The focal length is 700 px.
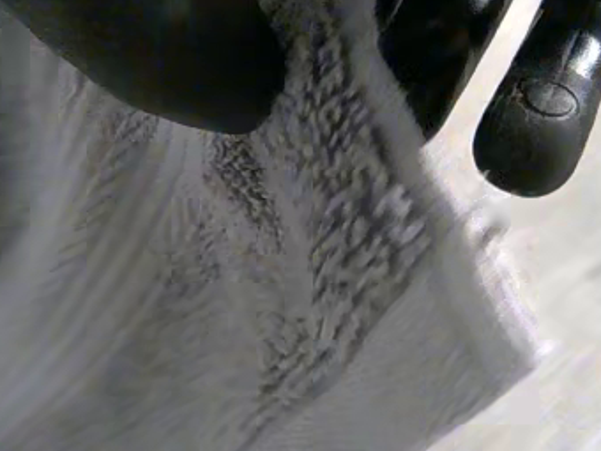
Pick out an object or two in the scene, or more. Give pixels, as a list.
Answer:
- towel (13, 356)

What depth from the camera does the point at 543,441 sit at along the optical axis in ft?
1.93

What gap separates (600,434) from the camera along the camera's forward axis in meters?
0.60

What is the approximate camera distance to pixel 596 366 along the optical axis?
0.62m

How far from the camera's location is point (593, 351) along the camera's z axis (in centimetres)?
61.9

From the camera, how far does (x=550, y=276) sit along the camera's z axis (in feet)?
2.05

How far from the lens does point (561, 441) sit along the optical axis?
1.942 feet
